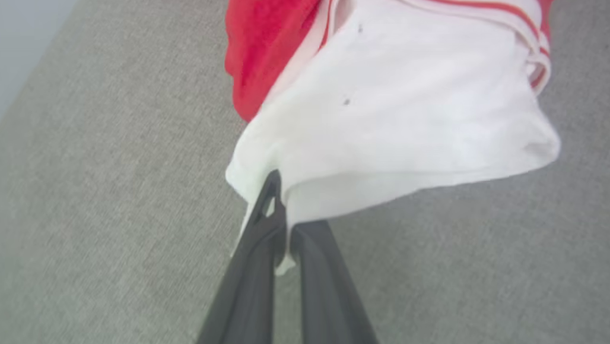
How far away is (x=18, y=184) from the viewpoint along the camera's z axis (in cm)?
19.9

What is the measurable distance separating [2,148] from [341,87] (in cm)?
28.0

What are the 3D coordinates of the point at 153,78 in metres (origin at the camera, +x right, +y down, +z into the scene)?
(-0.101, -0.062, 0.186)

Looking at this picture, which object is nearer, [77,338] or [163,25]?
[77,338]

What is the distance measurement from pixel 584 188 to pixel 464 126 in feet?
0.301

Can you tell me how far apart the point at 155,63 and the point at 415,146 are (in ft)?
0.577

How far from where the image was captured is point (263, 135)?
0.339 ft

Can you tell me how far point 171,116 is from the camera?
0.177 metres

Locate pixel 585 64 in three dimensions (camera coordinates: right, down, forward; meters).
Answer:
(0.149, -0.057, 0.147)

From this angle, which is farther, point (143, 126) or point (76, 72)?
point (76, 72)

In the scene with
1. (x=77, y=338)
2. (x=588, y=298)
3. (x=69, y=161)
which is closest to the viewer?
(x=588, y=298)

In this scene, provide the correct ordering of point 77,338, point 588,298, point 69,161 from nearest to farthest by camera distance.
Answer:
point 588,298
point 77,338
point 69,161

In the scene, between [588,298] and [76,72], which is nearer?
[588,298]

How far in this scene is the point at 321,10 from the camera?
0.111 metres

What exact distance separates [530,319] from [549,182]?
0.066 metres

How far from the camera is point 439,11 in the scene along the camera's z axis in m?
0.101

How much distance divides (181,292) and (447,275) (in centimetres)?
13.6

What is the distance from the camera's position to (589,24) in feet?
0.490

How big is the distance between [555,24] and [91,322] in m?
0.310

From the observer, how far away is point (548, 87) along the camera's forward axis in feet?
0.481

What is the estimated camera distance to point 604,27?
5.84 inches

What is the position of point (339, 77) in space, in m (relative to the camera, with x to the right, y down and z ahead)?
(0.012, -0.033, 0.100)

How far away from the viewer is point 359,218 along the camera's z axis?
0.482 ft
